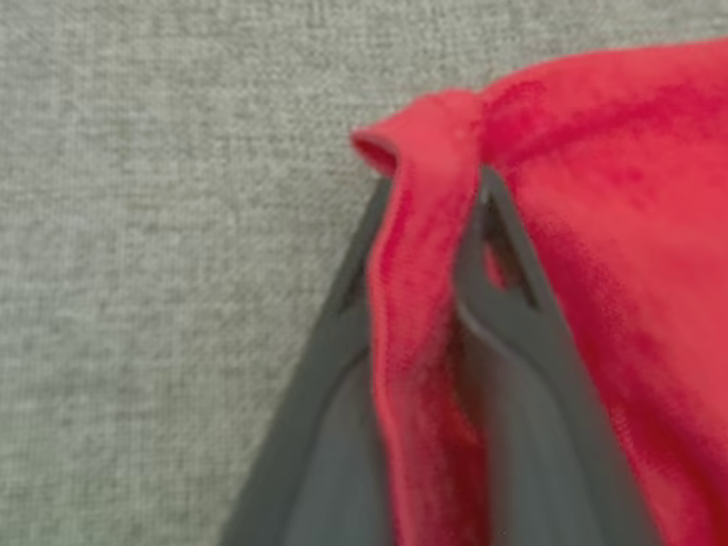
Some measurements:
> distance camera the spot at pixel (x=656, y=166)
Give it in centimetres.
about 9.4 centimetres
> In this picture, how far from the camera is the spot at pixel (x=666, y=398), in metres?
about 0.084 metres
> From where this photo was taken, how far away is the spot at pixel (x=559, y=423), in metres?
about 0.069 metres
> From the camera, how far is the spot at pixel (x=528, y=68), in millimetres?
about 97 millimetres
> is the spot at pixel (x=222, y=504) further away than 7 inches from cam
no
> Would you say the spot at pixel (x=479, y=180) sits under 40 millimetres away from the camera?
no
